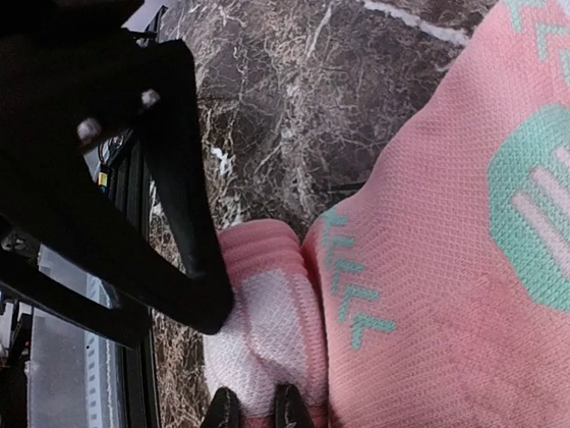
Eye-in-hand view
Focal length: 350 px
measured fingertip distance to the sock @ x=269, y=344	19 millimeters
